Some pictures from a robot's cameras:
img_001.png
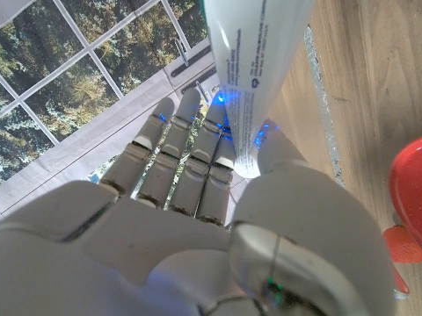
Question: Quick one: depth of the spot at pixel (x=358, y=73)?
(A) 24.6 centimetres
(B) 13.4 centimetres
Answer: A

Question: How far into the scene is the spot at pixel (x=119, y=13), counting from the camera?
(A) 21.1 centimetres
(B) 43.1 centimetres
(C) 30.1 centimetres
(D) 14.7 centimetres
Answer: B

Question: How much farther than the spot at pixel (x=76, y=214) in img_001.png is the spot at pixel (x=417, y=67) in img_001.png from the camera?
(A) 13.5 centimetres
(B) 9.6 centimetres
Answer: A

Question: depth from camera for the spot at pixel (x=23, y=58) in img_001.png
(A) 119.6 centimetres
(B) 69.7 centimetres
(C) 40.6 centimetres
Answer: C

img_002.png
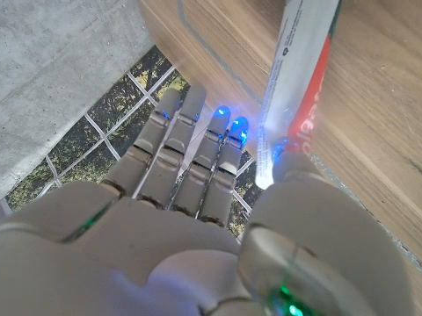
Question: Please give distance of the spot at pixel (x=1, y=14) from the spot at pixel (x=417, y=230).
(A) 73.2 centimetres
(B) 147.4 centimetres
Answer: A

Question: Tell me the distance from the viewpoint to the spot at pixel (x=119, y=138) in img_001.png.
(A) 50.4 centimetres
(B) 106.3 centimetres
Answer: A

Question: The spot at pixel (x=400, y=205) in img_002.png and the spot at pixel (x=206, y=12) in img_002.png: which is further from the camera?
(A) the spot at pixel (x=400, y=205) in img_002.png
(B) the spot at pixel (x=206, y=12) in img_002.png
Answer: B

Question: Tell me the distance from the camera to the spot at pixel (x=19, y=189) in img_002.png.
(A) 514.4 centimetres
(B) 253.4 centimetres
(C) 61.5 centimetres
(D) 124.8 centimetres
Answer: C

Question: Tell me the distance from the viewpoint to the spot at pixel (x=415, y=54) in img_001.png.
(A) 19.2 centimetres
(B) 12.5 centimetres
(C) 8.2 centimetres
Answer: A

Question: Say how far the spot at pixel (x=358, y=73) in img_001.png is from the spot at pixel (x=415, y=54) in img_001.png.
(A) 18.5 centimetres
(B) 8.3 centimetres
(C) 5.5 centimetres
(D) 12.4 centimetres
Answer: C

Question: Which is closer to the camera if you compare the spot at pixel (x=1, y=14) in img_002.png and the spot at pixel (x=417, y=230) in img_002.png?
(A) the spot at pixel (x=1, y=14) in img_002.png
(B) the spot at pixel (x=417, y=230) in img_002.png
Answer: B

